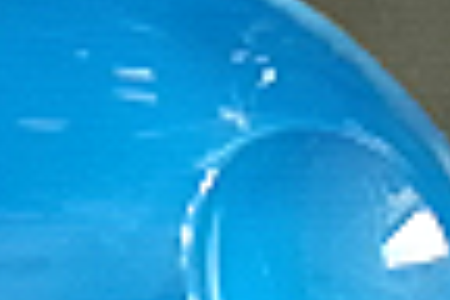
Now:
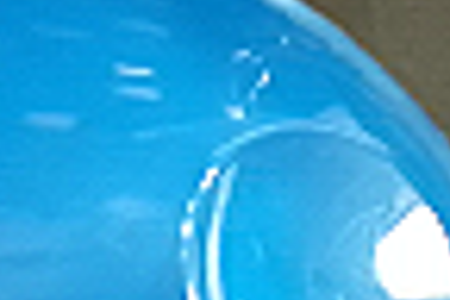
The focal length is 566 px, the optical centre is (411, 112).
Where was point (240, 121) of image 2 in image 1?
moved
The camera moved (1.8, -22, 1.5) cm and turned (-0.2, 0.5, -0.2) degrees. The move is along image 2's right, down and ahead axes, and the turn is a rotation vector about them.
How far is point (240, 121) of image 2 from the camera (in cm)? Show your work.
Match in image 1: it moved, so can't triangulate
Depth by eye ≈ 17.1 cm
